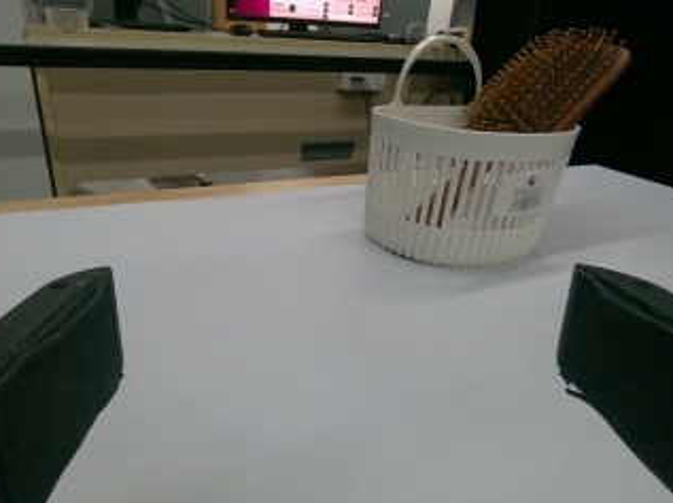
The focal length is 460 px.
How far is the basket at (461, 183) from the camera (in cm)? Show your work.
True size ≈ 14.3 cm
Edge pixels: (371, 125), (555, 192)
Apparent size = √((555 - 371)² + (192 - 125)²) = 196 px
Depth = focal length × true size / apparent size = 460 × 14.3 / 196 = 33.6 cm
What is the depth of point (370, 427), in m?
0.20
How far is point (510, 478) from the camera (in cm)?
18.1
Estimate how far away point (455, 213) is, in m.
0.32
